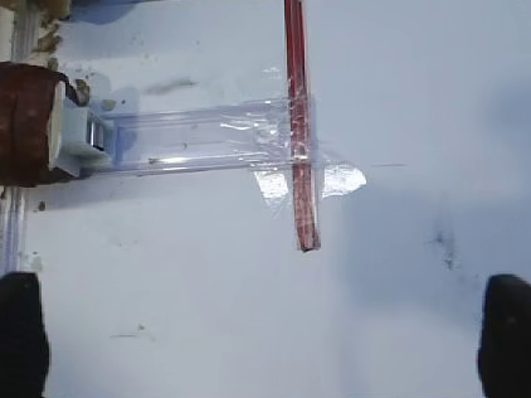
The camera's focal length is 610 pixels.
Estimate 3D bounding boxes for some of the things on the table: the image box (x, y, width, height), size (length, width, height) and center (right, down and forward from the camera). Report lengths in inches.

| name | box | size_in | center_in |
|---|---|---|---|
| clear plastic dispenser rail | [58, 100, 233, 76] | [4.8, 1.5, 1.8] | [-1.9, -1.5, 12.8] |

